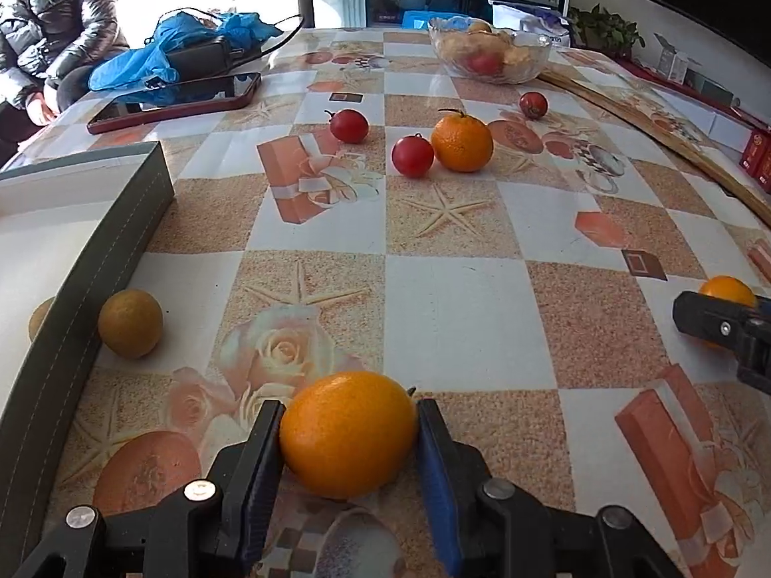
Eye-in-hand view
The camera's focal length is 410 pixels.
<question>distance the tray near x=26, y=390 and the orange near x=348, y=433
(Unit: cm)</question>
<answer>Roughly 10.2 centimetres.</answer>
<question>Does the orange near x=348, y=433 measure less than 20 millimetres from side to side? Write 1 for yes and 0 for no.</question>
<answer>0</answer>
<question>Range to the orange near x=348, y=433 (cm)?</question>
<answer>Roughly 9.4 centimetres.</answer>
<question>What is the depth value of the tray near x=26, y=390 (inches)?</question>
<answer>Roughly 3.9 inches.</answer>
